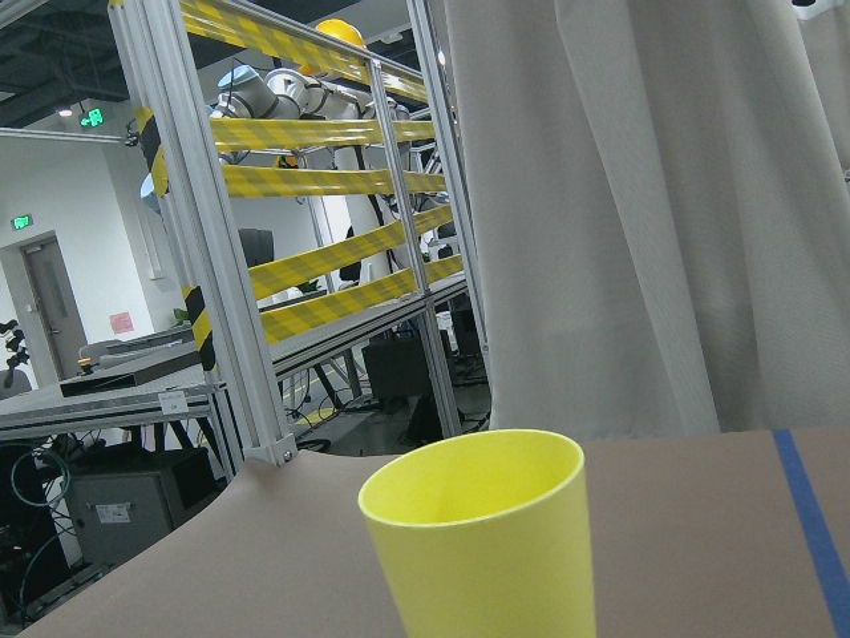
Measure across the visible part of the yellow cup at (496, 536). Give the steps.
Actual size ≈ 7.0 cm
Opposite edges: (373, 543), (589, 531)
Apparent size = sqrt((589 - 373)^2 + (543 - 531)^2) = 216 px
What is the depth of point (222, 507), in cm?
50.9
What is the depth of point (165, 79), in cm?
49.6
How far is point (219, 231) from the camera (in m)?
0.510
